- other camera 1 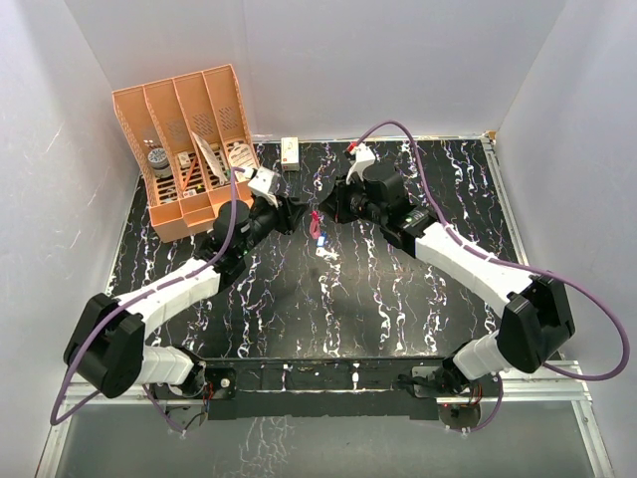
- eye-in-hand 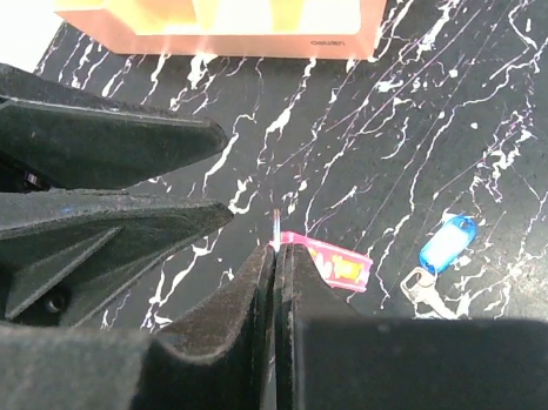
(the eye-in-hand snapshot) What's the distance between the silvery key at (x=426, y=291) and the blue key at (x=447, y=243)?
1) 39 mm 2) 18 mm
1) 39 mm
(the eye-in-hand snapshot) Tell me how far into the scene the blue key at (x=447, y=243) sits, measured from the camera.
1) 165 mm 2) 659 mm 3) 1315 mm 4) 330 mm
4) 330 mm
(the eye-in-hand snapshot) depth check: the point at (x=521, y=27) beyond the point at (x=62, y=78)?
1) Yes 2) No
2) No
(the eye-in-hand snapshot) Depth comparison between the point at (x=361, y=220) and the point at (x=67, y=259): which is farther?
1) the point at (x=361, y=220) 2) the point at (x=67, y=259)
1) the point at (x=361, y=220)
